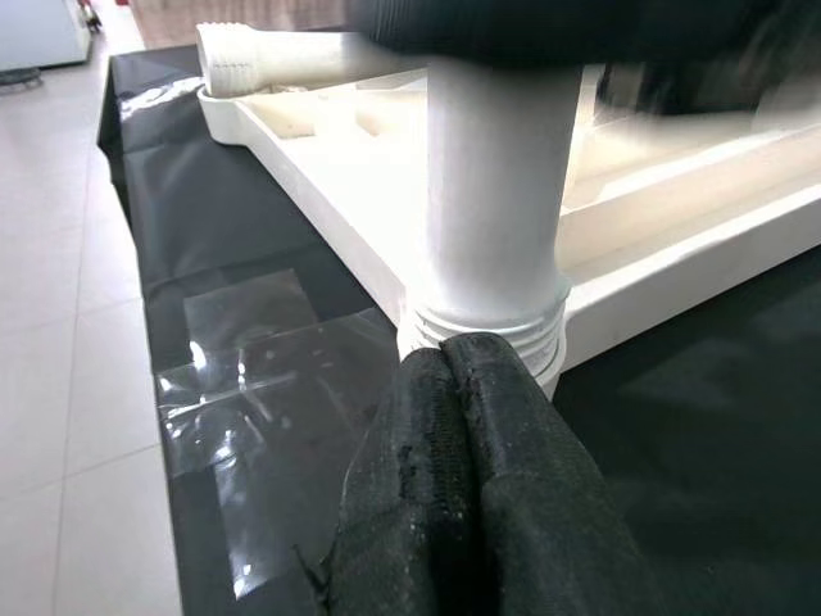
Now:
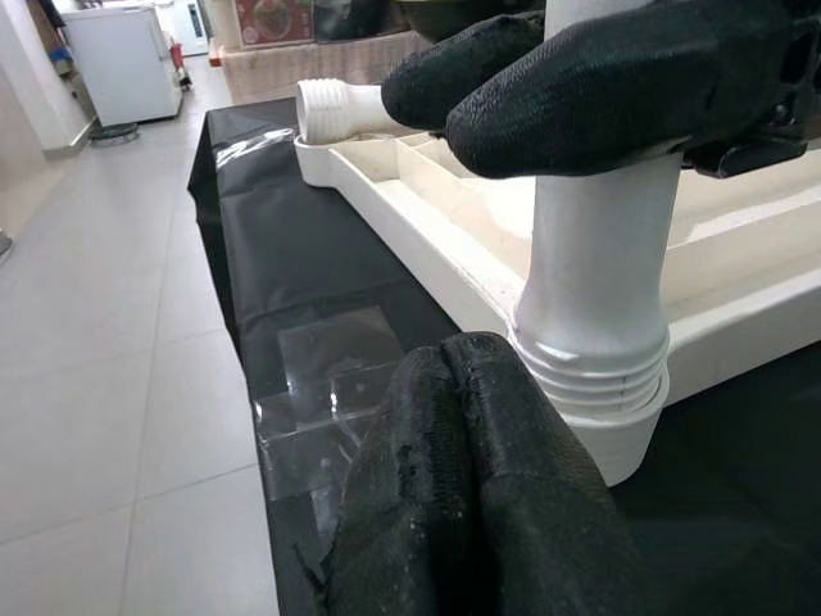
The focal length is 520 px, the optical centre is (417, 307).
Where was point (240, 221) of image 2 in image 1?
[145, 181]
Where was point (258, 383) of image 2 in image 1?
[162, 354]
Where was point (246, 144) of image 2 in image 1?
[154, 94]
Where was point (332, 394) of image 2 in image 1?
[240, 363]
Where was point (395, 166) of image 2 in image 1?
[310, 122]
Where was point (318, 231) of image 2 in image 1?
[230, 191]
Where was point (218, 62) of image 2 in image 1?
[125, 1]
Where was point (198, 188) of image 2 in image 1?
[108, 143]
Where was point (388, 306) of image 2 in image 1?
[301, 269]
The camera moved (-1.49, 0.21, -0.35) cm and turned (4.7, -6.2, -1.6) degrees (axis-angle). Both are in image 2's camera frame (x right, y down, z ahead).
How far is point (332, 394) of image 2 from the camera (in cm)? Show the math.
Match in image 1: (240, 363)
Lens distortion: small
Without the rotation = (240, 363) rotated by (-4.7, 6.2, 1.6) degrees = (297, 400)
Parallax in x = 297 - 332 = -35 px
Pixels from centre = 297 - 417 = -120 px
Depth = (focal length · move right - pixels from centre · move ahead) / parallax = (520 · (-1.49) - (-120) · (-0.35)) / (-35) = (-774.8 - 42) / (-35) = -816.8 / (-35) = 23.3 cm
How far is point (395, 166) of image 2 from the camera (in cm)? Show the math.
Match in image 1: (310, 122)
Lens distortion: small
Without the rotation = (310, 122) rotated by (-4.7, 6.2, 1.6) degrees = (374, 169)
Parallax in x = 374 - 395 = -21 px
Pixels from centre = 374 - 417 = -43 px
Depth = (focal length · move right - pixels from centre · move ahead) / parallax = (520 · (-1.49) - (-43) · (-0.35)) / (-21) = (-774.8 - 15.05) / (-21) = -789.85 / (-21) = 37.6 cm
